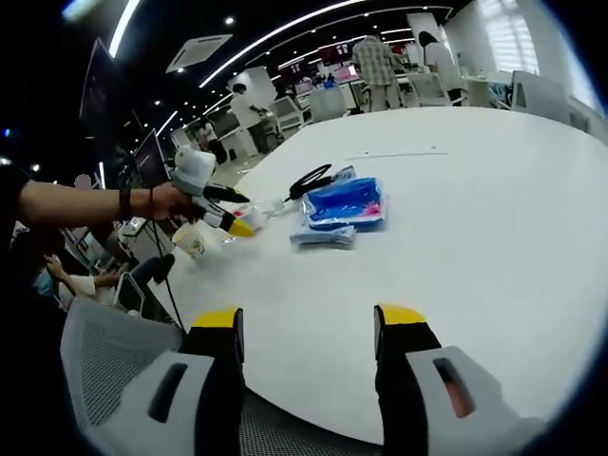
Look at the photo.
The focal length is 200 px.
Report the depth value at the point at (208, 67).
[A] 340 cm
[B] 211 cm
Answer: A
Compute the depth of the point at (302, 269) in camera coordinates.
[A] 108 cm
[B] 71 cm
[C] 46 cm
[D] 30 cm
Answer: D
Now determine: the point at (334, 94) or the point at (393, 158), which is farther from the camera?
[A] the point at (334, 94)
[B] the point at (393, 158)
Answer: A
